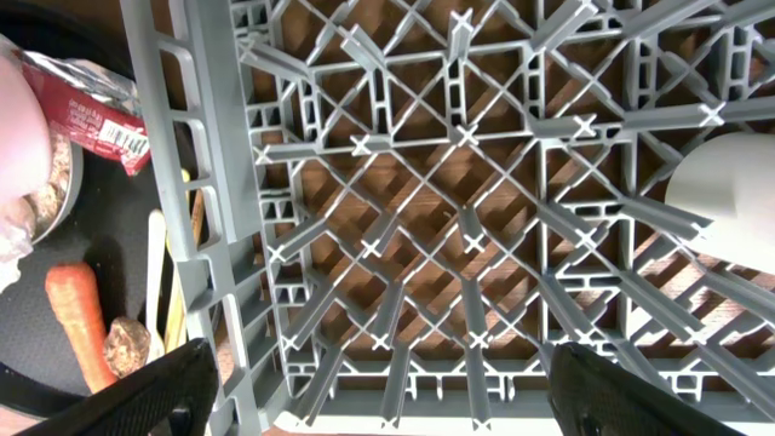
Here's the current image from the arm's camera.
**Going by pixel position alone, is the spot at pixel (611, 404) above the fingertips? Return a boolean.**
false

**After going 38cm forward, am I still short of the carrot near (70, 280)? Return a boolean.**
false

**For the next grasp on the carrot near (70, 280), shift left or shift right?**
left

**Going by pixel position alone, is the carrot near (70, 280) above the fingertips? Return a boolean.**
true

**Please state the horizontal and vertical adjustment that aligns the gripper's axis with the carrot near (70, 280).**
25.6cm left, 10.7cm down

